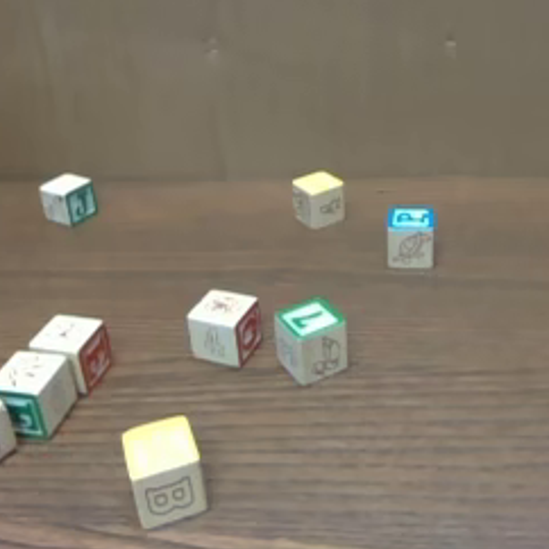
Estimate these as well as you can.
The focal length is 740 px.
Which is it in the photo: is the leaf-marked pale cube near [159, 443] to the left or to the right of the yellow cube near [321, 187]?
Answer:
left
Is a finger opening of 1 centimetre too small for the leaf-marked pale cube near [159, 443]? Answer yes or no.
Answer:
yes
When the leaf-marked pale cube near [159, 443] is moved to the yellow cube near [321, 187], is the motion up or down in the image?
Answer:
up
